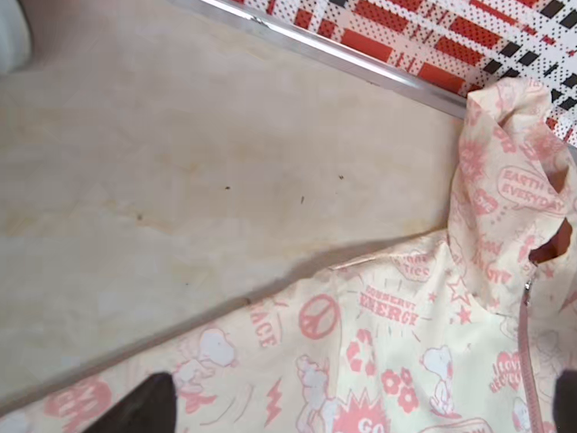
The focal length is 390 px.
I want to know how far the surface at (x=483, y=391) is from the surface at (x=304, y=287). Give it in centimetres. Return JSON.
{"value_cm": 18.0}
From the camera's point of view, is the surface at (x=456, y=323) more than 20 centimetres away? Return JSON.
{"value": true}
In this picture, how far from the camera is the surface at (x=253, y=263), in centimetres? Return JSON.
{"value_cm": 32.9}
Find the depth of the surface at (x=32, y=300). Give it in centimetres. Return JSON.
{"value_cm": 28.7}
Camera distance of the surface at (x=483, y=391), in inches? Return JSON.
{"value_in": 12.9}
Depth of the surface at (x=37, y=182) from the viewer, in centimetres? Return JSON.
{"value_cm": 31.2}
